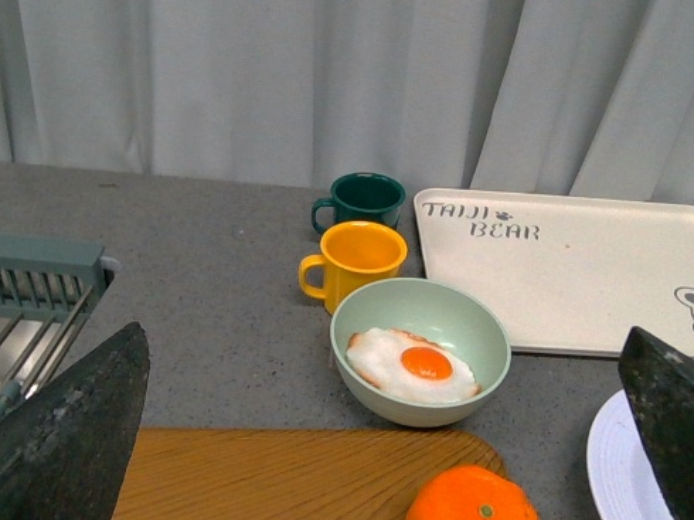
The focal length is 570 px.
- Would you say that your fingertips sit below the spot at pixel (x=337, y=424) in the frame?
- no
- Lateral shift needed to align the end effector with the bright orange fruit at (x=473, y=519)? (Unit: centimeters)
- right: 6.7 centimeters
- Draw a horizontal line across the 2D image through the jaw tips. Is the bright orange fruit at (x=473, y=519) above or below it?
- below
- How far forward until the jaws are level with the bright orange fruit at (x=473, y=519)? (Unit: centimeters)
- 10.4 centimeters
